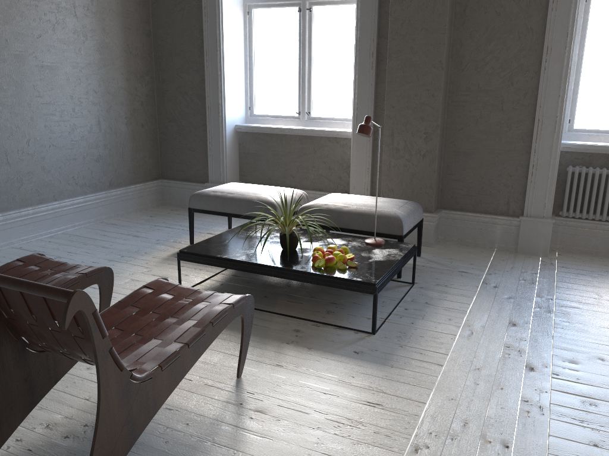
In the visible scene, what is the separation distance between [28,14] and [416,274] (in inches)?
142

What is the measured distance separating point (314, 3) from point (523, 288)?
3.27 meters

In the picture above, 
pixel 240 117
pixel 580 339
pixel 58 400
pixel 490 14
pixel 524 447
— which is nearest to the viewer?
pixel 524 447

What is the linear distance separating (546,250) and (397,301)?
5.46 ft

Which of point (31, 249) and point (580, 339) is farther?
point (31, 249)

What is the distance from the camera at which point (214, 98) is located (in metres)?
5.22

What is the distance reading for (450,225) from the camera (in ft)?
15.0

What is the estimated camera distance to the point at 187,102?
5.39 m

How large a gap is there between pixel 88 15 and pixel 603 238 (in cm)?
480

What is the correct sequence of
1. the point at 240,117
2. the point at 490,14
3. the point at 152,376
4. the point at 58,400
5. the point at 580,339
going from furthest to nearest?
the point at 240,117 → the point at 490,14 → the point at 580,339 → the point at 58,400 → the point at 152,376

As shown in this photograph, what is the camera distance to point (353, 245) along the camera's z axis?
3453 mm

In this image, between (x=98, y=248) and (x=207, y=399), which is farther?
(x=98, y=248)

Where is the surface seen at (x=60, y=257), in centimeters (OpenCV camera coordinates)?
(-202, 23, 399)

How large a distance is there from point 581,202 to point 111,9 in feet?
14.8

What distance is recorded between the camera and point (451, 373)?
8.16 ft

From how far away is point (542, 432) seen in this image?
206 centimetres

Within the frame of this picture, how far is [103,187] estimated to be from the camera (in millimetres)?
5040

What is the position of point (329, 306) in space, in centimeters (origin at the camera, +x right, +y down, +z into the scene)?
(1, 48, 322)

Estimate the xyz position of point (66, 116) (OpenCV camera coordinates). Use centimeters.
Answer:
(-226, -97, 456)

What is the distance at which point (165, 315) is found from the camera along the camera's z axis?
224 cm

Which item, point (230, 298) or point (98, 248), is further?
point (98, 248)

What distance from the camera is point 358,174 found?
479 cm

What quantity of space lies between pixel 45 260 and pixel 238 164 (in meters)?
2.94
